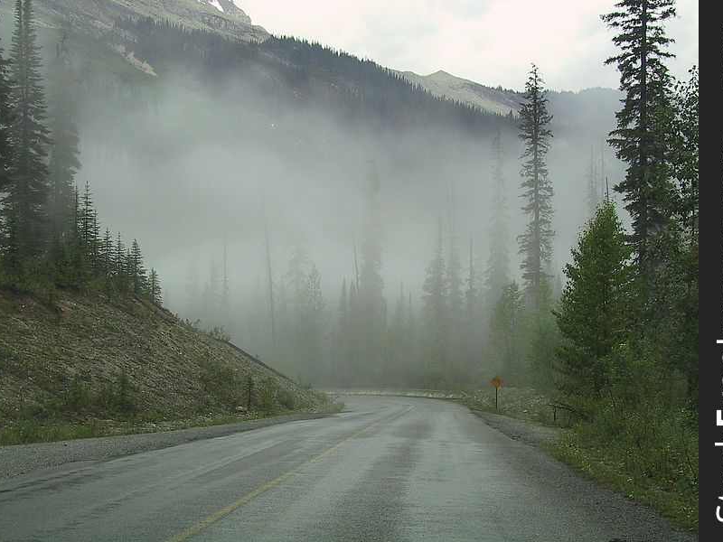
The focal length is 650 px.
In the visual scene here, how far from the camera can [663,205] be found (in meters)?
17.3

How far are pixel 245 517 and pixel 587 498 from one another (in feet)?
17.4

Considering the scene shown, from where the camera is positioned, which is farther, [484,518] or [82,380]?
[82,380]

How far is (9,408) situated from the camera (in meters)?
18.5

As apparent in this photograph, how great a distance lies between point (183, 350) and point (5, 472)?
2118 centimetres

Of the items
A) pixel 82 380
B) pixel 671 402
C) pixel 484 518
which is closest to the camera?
pixel 484 518

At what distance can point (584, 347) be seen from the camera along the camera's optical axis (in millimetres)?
26884

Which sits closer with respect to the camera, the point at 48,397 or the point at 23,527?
the point at 23,527

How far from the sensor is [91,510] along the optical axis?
26.1 ft

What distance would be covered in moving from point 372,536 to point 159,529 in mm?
2277

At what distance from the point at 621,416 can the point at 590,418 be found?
6.69 meters

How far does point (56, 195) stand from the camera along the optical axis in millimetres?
48975

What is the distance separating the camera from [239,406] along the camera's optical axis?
2975 cm

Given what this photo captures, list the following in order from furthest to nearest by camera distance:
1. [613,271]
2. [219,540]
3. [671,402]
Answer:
[613,271] → [671,402] → [219,540]

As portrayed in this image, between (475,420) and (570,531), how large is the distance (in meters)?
23.2

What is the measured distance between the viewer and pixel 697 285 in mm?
16018

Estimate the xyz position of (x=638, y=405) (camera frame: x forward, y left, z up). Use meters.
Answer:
(17.37, -7.40, -3.58)

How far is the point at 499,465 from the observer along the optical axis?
1321 cm

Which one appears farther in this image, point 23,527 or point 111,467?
point 111,467

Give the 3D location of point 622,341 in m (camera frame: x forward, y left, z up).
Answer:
(25.11, -10.06, -2.70)

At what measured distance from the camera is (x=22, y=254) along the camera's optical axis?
98.9 ft

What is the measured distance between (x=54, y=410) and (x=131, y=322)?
10.7m

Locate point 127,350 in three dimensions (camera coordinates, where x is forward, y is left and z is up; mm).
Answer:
(27391, 9749, -3338)
